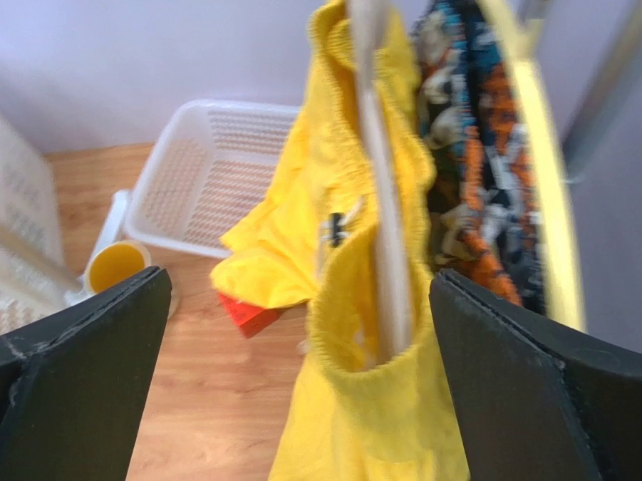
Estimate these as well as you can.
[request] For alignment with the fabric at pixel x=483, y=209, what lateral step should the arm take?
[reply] 4.3 inches to the right
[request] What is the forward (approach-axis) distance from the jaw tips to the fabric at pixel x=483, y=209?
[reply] about 3.9 inches
